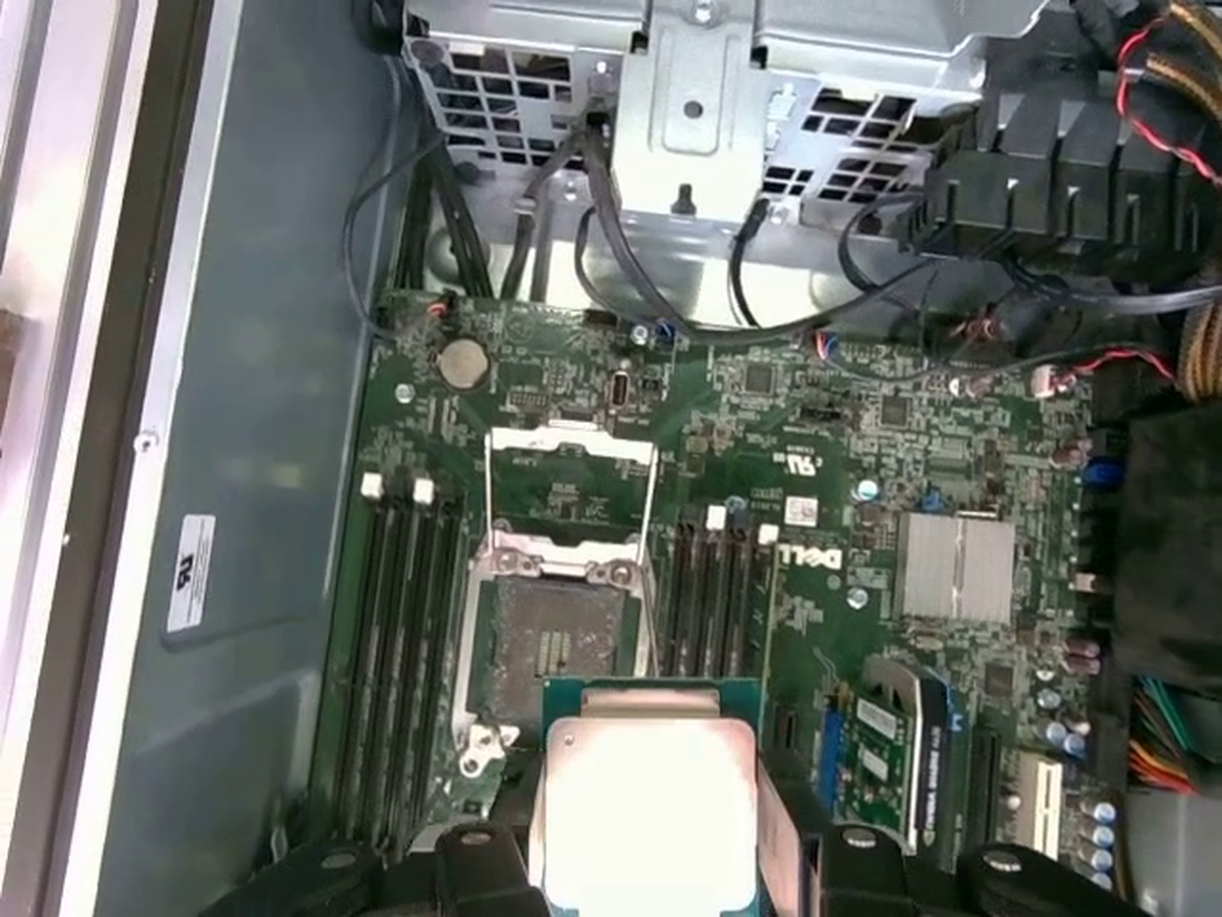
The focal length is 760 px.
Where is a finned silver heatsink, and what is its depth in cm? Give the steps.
Pixel: (955, 566)
Edge pixels: (898, 565), (1013, 573)
Size in the image = √((1013 − 898)² + (573 − 565)²) = 115 px
True size ≈ 4.6 cm
Depth = focal length × true size ÷ size in the image = 760 × 4.6 ÷ 115 = 30.4 cm
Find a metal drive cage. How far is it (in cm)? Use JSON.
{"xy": [697, 98], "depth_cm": 24.0}
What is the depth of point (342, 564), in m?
0.30
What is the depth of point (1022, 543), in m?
0.31
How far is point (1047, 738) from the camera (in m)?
0.30
